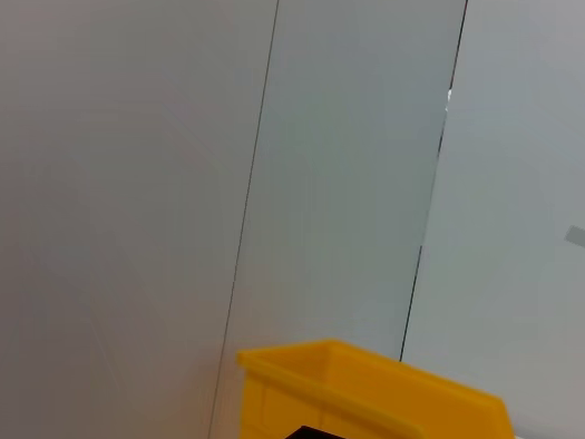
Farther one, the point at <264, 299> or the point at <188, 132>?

The point at <264, 299>

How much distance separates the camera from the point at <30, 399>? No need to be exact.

About 453 millimetres

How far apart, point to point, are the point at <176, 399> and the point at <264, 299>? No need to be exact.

About 134 millimetres

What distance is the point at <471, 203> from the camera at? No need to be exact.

About 930 millimetres

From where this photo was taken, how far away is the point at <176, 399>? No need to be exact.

About 577 millimetres

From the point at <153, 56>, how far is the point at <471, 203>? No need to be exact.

About 563 millimetres

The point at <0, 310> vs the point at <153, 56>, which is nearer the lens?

The point at <0, 310>

